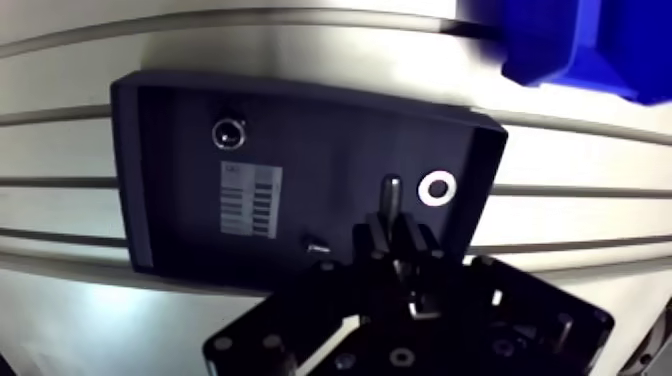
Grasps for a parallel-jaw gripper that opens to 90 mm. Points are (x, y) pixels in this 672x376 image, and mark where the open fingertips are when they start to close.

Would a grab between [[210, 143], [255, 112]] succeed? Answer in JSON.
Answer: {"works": true}

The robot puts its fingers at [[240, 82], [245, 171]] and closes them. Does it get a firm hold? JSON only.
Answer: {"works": false, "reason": "blocked"}

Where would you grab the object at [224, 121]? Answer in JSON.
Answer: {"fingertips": [[193, 134], [273, 123]]}

